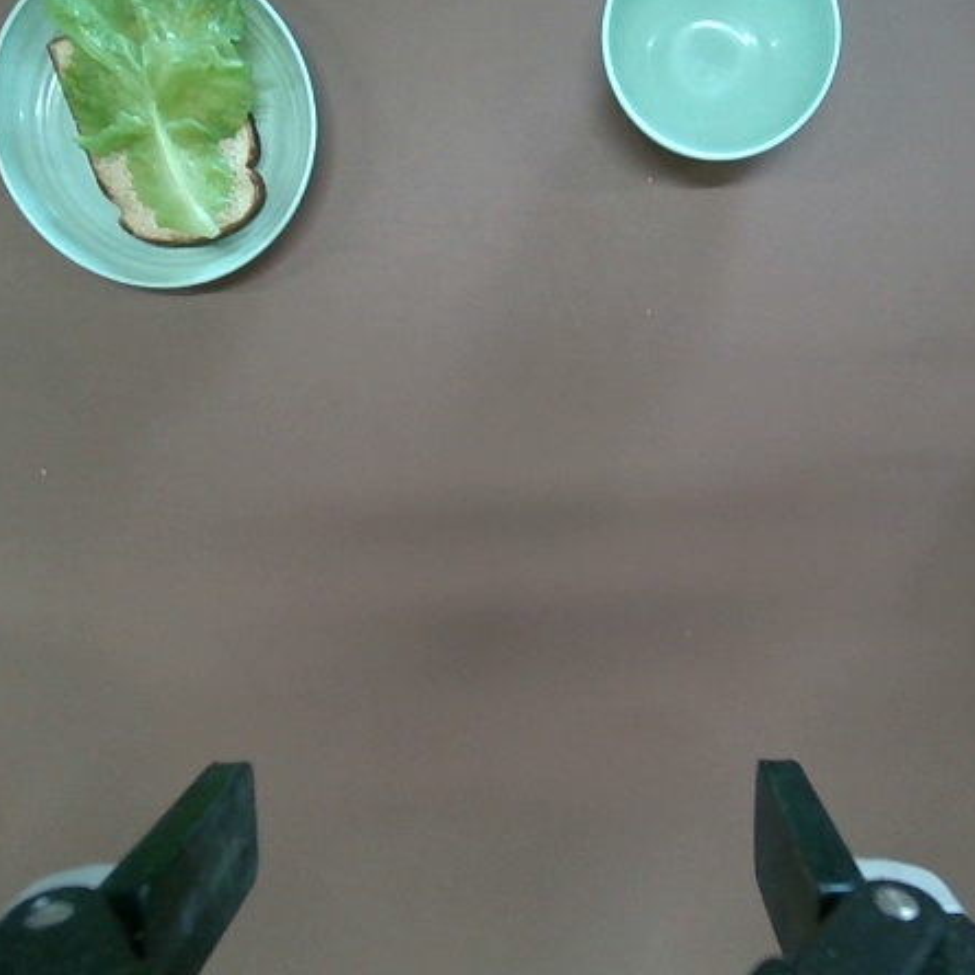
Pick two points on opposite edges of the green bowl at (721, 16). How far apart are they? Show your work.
Physical size ~ 13.3 cm
Edge pixels: (603, 41), (840, 41)
Size in the image = 840 - 603 = 237 px
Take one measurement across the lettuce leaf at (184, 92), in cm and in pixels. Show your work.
Physical size ~ 11.2 cm
Edge pixels: (73, 113), (249, 80)
Size in the image = sqrt((249 - 73)**2 + (113 - 80)**2) = 179 px
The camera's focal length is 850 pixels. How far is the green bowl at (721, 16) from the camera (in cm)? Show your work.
Depth = focal length * physical size / size in the image = 850 * 13.3 / 237 = 47.7 cm
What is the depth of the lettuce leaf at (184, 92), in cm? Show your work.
Depth = focal length * physical size / size in the image = 850 * 11.2 / 179 = 53.2 cm
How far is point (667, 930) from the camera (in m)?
0.620
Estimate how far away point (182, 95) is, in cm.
50.1
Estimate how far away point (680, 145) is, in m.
0.488
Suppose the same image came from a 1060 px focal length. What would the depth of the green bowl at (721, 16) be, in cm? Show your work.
Depth = focal length * physical size / size in the image = 1060 * 13.3 / 237 = 59.5 cm
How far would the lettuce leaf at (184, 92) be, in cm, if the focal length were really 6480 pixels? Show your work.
Depth = focal length * physical size / size in the image = 6480 * 11.2 / 179 = 405.5 cm
